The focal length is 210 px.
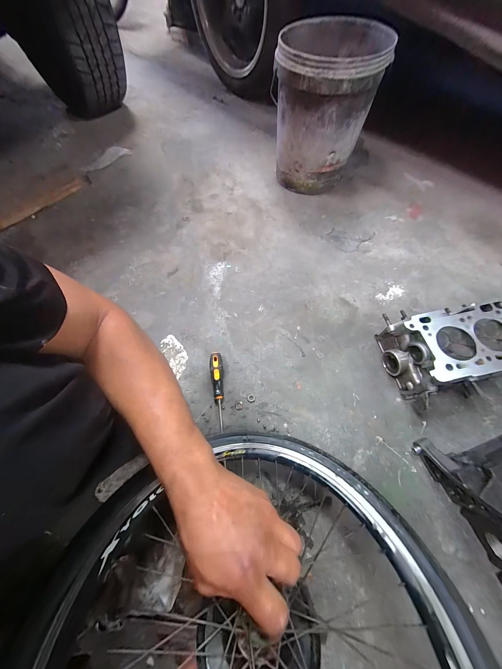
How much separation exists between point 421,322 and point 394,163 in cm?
81.1

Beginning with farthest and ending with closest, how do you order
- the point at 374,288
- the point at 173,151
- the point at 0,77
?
the point at 0,77 > the point at 173,151 > the point at 374,288

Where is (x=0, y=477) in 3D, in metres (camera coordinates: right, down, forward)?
(-0.423, 0.243, 0.359)

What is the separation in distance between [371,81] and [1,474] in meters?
1.11

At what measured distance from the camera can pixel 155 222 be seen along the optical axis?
29.11 inches

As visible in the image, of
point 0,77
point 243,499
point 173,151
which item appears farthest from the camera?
point 0,77

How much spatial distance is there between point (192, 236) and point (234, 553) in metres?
0.76

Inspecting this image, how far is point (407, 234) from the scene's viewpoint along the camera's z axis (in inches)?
26.32

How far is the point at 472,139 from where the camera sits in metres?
0.78

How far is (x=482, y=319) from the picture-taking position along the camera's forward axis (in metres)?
0.44

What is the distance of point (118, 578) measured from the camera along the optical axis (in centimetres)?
36.1

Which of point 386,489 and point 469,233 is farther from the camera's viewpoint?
point 469,233

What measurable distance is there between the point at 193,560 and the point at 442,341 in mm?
537

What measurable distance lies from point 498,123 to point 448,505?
118.1 centimetres

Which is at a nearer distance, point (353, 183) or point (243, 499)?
point (243, 499)

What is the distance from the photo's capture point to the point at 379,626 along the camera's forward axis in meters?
0.34

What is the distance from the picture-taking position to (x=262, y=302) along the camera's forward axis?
601 mm

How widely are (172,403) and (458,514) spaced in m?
0.57

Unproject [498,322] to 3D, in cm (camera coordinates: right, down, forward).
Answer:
(51.2, -2.5, 43.8)

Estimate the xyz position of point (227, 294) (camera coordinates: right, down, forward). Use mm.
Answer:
(-69, -117, 617)

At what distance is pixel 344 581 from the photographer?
37.0 cm

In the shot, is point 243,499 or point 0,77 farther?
point 0,77

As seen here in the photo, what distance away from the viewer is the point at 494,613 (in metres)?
0.34
